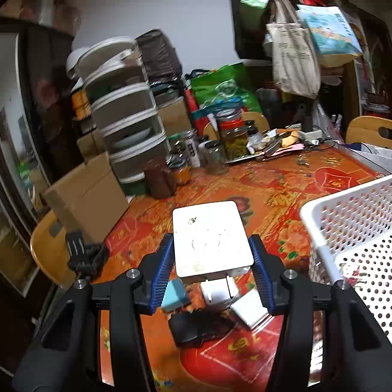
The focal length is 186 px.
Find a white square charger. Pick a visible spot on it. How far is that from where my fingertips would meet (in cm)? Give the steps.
Where the fingertips would meet: pixel (211, 237), depth: about 13.1 cm
White square charger: pixel (210, 238), depth: about 10.9 cm
Ahead = object depth - fingertip depth = 10.9 - 13.1 = -2.2 cm
Right of the fingertips: about 0.0 cm
Down from the fingertips: about -0.5 cm
Distance = sqrt(ahead^2 + right^2 + down^2) = sqrt((-2.2)^2 + 0.0^2 + (-0.5)^2) = 2.3 cm
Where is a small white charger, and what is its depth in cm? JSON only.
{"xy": [216, 291], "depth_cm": 23.2}
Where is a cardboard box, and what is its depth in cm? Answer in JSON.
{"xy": [87, 196], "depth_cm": 42.5}
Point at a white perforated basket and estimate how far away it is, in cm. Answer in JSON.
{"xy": [364, 193], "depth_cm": 19.1}
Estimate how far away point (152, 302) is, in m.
0.063
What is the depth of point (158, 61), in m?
0.876
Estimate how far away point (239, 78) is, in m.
1.017
